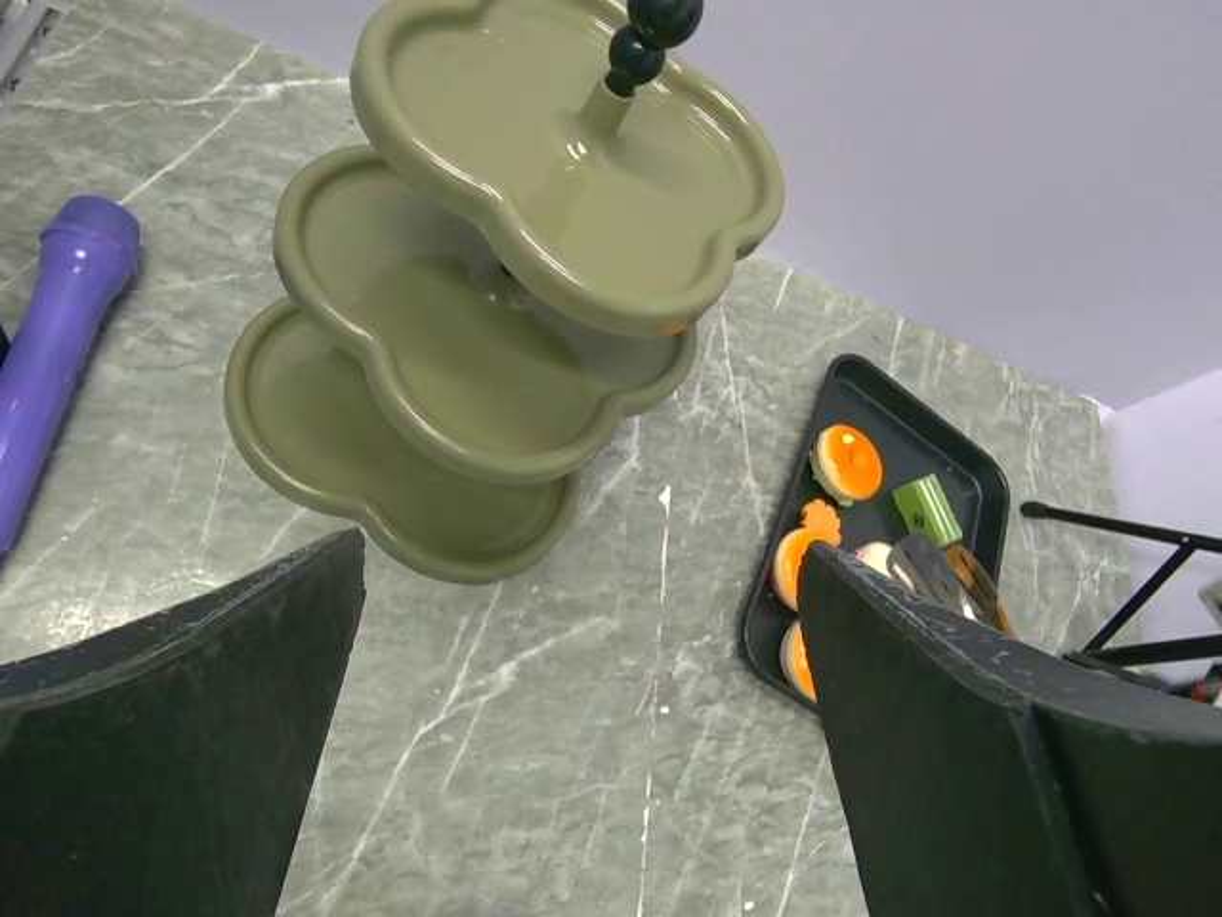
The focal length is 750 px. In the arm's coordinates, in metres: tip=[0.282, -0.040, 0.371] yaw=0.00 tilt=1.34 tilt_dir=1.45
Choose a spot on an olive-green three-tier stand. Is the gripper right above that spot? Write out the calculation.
Olive-green three-tier stand: pixel (587, 180)
Going straight down, the gripper lands at: (331, 717)
Error right in the image ≈ 0.040 m
Error up in the image ≈ 0.203 m
Image right, in the arm's axes = (cos(yaw), sin(yaw)) = (cos(0.00), sin(0.00)) = (1.000, 0.000)
Image up, in the arm's axes = (-sin(yaw), cos(yaw)) = (0.000, 1.000)
Move = error right · image right + error up · image up = 0.040 · (1.000, 0.000) + 0.203 · (0.000, 1.000) = (0.040, 0.203) m
Goal = tip + move = (0.282, -0.040) + (0.040, 0.203) = (0.322, 0.163) m
Length of the move = √(0.040² + 0.203²) = 0.207 m
Lined up (within 0.02 m)? 0.207 ≥ 0.02, so no
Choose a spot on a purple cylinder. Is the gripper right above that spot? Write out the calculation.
Purple cylinder: pixel (90, 239)
Going straight down, the gripper lands at: (331, 717)
Error right in the image ≈ -0.183 m
Error up in the image ≈ 0.250 m
Image right, in the arm's axes = (cos(yaw), sin(yaw)) = (cos(0.00), sin(0.00)) = (1.000, 0.000)
Image up, in the arm's axes = (-sin(yaw), cos(yaw)) = (0.000, 1.000)
Move = error right · image right + error up · image up = -0.183 · (1.000, 0.000) + 0.250 · (0.000, 1.000) = (-0.183, 0.250) m
Goal = tip + move = (0.282, -0.040) + (-0.183, 0.250) = (0.099, 0.210) m
Length of the move = √((-0.183)² + 0.250²) = 0.310 m
Lined up (within 0.02 m)? 0.310 ≥ 0.02, so no
